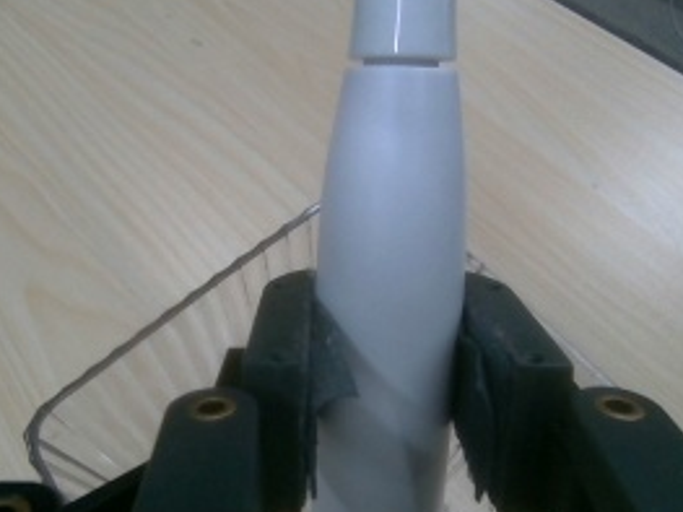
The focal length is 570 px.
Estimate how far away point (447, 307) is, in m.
0.088
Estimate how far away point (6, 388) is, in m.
0.218
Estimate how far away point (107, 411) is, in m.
0.215
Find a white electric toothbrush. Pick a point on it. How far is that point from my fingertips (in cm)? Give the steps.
Where the fingertips would meet: at (372, 321), depth ≈ 11.2 cm
White electric toothbrush: at (388, 281), depth ≈ 8.5 cm
Forward = object depth - fingertip depth = 8.5 - 11.2 = -2.7 cm
Right of the fingertips ≈ 0.0 cm
Down from the fingertips ≈ -0.8 cm
Straight-line distance = √(forward² + right² + down²) = √((-2.7)² + 0.0² + (-0.8)²) = 2.8 cm
